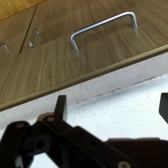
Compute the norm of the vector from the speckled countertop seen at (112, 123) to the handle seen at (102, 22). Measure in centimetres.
around 15.5 cm

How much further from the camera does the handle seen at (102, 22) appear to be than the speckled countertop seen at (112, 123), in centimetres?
around 3.7 cm

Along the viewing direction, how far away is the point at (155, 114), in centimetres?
around 23.1 cm

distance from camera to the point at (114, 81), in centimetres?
around 21.1 cm

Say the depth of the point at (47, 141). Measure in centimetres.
around 10.7 cm

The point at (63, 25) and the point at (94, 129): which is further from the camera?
the point at (63, 25)

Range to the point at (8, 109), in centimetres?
around 25.9 cm

